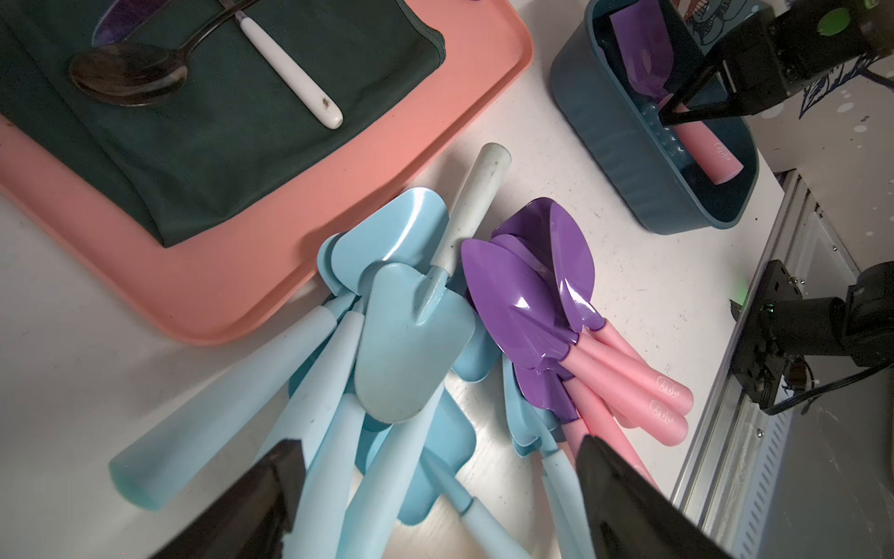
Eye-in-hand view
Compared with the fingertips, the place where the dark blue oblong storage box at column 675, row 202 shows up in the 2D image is higher.
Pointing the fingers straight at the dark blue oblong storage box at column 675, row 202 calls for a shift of 22 cm to the right and 1 cm up.
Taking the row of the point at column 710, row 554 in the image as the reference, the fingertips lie above it.
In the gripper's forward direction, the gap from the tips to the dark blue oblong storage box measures 23 cm.
